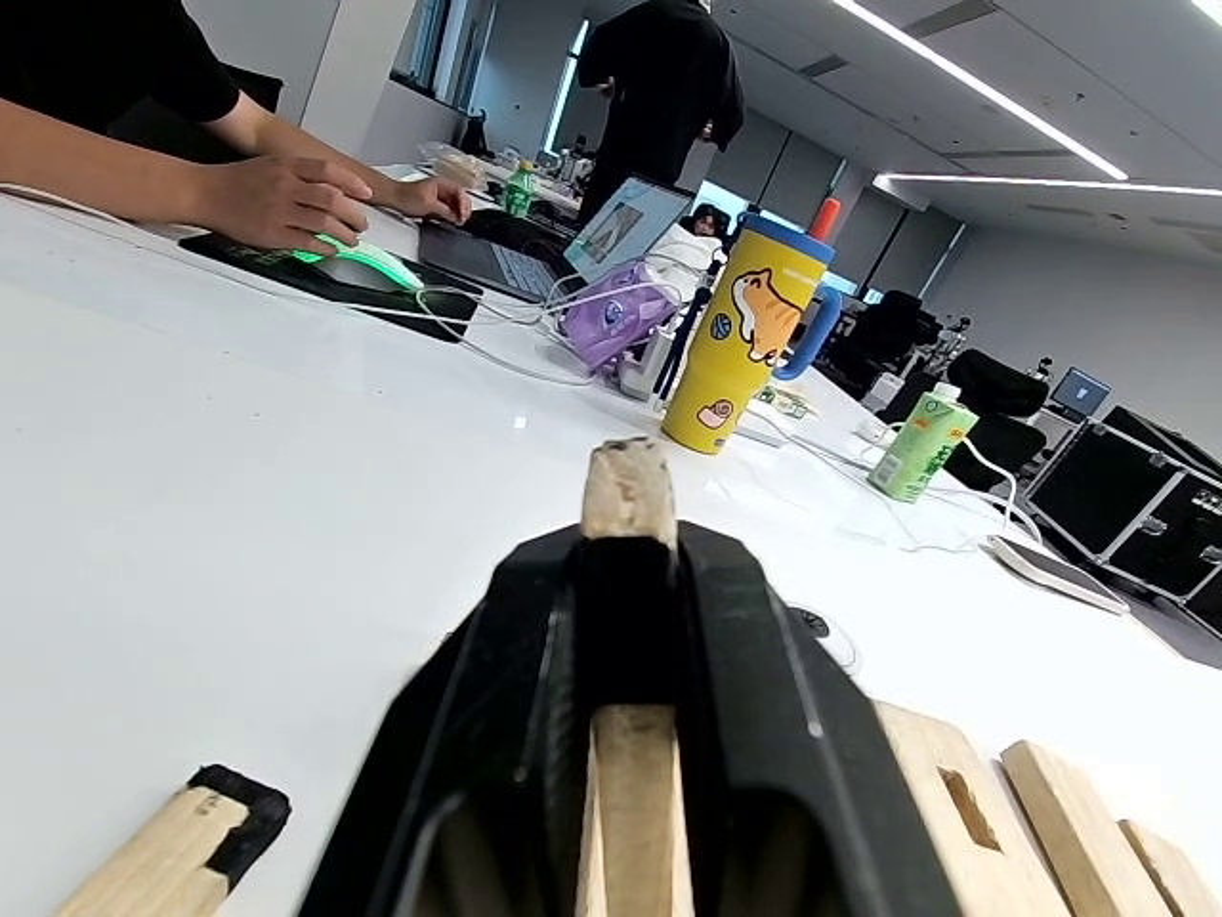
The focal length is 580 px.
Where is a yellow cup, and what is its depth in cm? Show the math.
Pixel: (774, 272)
Edge pixels: (702, 319), (777, 356)
Size in pixels = √((777 - 702)² + (356 - 319)²) = 84 px
Physical size ≈ 7.6 cm
Depth = focal length · physical size / size in pixels = 580 · 7.6 / 84 = 52.5 cm
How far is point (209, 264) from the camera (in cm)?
47.6
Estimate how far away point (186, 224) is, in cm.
49.5
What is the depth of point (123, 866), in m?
0.12
